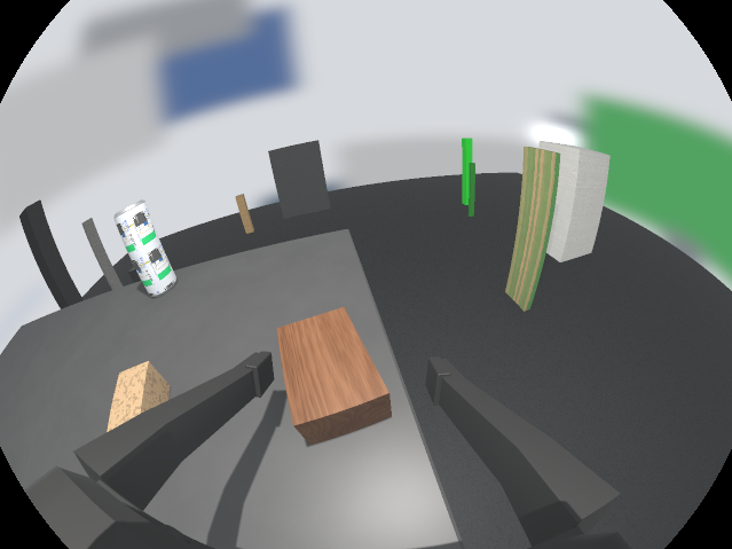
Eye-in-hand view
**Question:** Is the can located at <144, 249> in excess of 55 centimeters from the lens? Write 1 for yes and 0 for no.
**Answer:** 0

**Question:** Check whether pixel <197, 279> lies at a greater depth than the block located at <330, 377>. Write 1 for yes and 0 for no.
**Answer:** 1

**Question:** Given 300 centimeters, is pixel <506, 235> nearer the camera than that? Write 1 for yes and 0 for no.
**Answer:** 1

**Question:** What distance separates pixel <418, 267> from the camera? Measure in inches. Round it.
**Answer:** 72 inches.

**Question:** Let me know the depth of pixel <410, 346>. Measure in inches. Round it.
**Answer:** 48 inches.

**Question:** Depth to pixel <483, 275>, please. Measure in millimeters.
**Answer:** 1633 millimeters.

